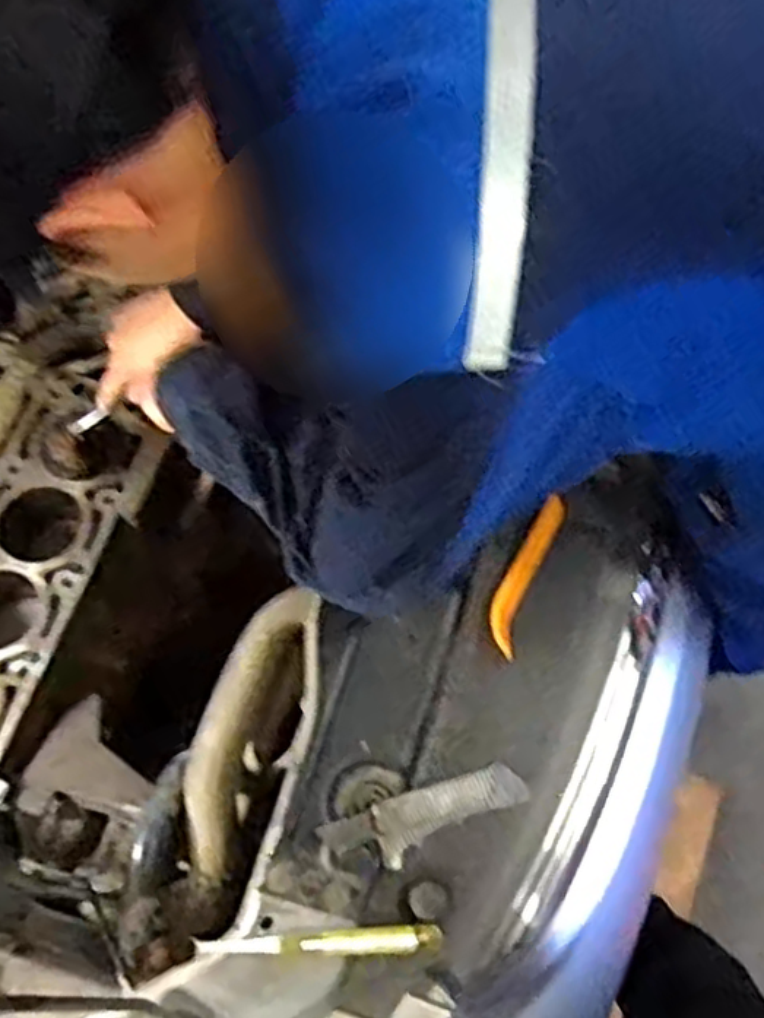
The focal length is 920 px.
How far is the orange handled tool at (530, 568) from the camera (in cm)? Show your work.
Opposite edges: (556, 495), (499, 653)
Actual span parallel to the image plane ≈ 13.5 cm
Span in the image = √((556 − 499)² + (653 − 495)²) = 168 px
Depth = focal length × actual span / span in the image = 920 × 13.5 / 168 = 73.9 cm
